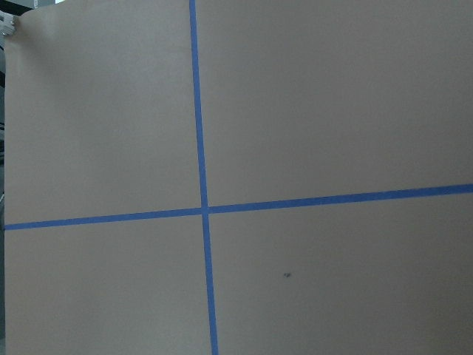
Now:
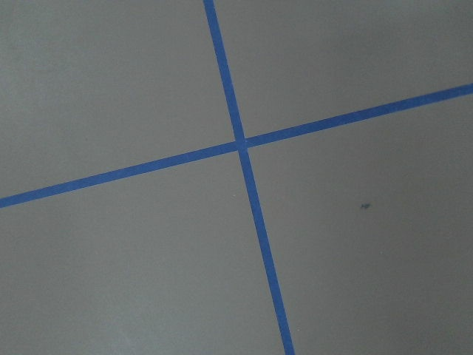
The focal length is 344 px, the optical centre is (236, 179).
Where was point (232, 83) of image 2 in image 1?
[204, 165]
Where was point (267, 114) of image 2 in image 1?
[225, 191]
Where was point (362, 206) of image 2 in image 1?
[285, 274]
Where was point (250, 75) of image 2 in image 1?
[217, 161]
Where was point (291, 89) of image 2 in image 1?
[245, 175]
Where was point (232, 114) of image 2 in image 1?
[201, 187]
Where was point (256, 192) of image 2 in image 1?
[209, 248]
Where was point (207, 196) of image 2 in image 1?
[175, 244]
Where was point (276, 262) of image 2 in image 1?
[216, 304]
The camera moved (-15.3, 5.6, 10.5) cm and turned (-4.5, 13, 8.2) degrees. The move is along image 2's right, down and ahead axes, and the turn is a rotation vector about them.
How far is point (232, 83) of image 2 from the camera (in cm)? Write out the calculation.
Match in image 1: (204, 165)
Lens distortion: small
Without the rotation = (204, 165) rotated by (4.5, -13, -8.2) degrees = (118, 147)
Shift in x = 118 − 232 = -114 px
Pixels from centre = 118 − 236 = -118 px
Depth = (focal length × move right − pixels from centre × move ahead) ÷ shift = (344 × (-15.3) − (-118) × 10.5) ÷ (-114) = (-5263.2 − (-1239)) ÷ (-114) = -4024.2 ÷ (-114) = 35.3 cm
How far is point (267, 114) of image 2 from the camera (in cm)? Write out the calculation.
Match in image 1: (225, 191)
Lens distortion: small
Without the rotation = (225, 191) rotated by (4.5, -13, -8.2) degrees = (145, 171)
Shift in x = 145 − 267 = -122 px
Pixels from centre = 145 − 236 = -91 px
Depth = (focal length × move right − pixels from centre × move ahead) ÷ shift = (344 × (-15.3) − (-91) × 10.5) ÷ (-122) = (-5263.2 − (-955.5)) ÷ (-122) = -4307.7 ÷ (-122) = 35.3 cm
